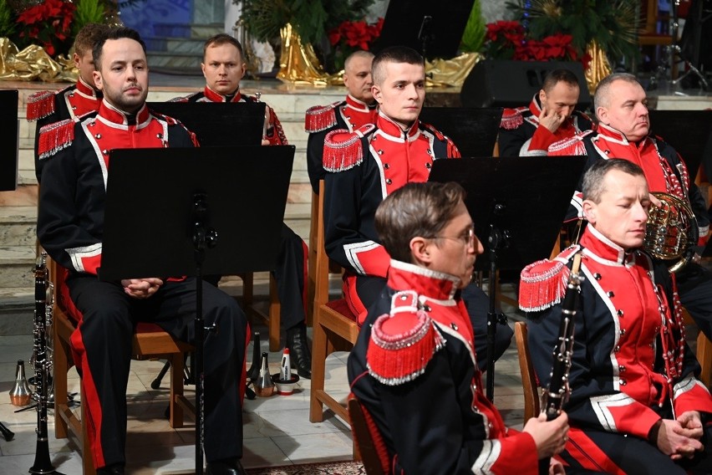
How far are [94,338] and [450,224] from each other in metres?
2.66

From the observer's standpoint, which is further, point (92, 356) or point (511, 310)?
point (511, 310)

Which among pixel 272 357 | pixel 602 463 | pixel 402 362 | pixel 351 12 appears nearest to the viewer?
pixel 402 362

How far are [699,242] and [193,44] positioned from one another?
13.8 metres

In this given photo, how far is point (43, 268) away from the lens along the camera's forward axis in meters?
7.27

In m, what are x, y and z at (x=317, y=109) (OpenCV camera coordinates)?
(-0.21, -0.70, 11.84)

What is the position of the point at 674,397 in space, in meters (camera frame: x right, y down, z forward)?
(0.90, 0.45, 6.11)

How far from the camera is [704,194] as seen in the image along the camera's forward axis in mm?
10461

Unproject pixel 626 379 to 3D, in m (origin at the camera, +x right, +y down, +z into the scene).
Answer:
(0.75, 0.39, 5.98)

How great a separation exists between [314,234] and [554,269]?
4563mm

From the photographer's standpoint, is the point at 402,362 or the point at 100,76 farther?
the point at 100,76

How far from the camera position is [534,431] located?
4.66m

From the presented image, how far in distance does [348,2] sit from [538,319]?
10286 millimetres

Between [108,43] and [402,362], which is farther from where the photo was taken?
[108,43]

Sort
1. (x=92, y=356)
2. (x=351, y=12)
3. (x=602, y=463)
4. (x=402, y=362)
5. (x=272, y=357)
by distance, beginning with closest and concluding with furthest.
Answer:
(x=402, y=362), (x=602, y=463), (x=92, y=356), (x=272, y=357), (x=351, y=12)

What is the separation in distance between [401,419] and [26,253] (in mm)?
7156

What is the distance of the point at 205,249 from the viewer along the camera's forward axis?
6.68 metres

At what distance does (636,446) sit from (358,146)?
9.06ft

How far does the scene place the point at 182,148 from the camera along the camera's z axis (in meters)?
6.31

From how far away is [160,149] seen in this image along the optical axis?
628cm

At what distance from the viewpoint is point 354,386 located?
4.58 metres

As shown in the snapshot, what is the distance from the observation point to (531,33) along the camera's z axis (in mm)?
16703

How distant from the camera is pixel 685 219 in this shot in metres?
8.09
